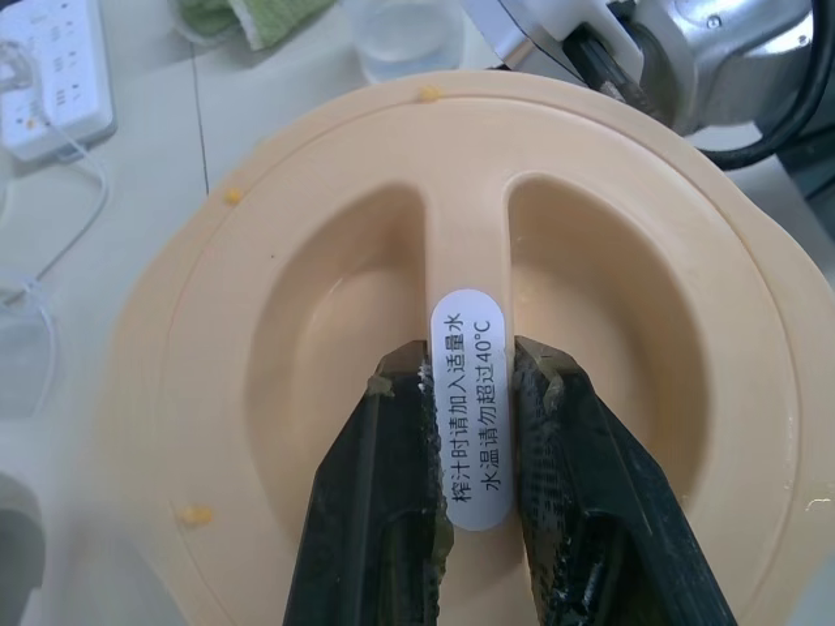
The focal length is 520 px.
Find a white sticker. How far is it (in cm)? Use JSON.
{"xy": [467, 322], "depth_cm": 9.3}
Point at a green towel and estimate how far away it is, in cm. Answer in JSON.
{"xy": [268, 20], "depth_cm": 41.5}
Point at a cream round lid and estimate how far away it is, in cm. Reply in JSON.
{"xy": [526, 189], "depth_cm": 10.9}
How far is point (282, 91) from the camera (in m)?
0.411
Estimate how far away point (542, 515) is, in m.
0.072
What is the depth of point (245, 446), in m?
0.099
